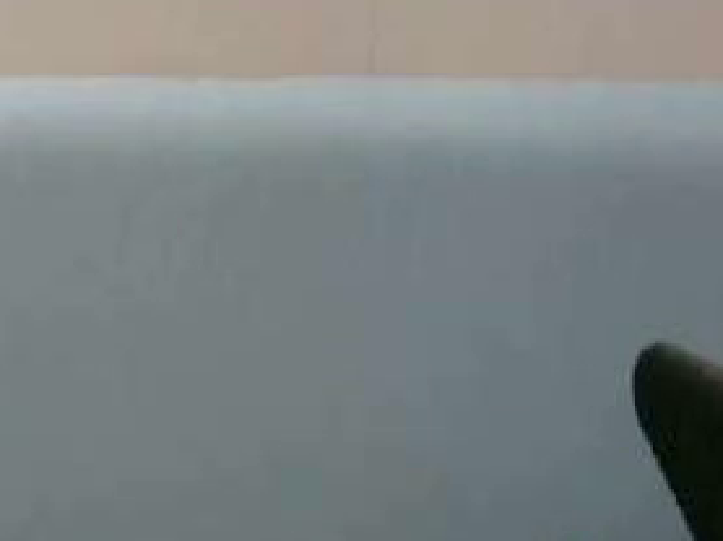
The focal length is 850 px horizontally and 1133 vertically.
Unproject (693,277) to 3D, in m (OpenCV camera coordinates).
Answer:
(0.271, 0.007, 0.754)

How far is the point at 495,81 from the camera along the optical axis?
743mm

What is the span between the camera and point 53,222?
0.699 m

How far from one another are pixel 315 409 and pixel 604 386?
25.1 centimetres

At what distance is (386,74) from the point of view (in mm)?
763

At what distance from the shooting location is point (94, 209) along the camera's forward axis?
70.1cm

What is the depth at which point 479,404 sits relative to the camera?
2.454 ft

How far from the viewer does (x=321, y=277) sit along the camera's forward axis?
0.715 m

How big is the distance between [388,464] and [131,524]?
9.35 inches

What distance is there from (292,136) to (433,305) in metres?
0.159

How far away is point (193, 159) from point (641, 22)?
1.268 ft

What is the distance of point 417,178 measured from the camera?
2.365ft

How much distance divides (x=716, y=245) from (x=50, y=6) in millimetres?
588

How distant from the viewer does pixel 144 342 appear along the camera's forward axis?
2.341 feet

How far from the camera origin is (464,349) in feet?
2.426

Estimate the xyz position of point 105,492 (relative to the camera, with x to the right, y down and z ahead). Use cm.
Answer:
(-23.4, 15.2, 73.4)

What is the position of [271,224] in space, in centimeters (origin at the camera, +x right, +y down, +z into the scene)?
(-7.8, -2.8, 71.2)

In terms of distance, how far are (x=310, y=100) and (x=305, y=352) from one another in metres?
0.158
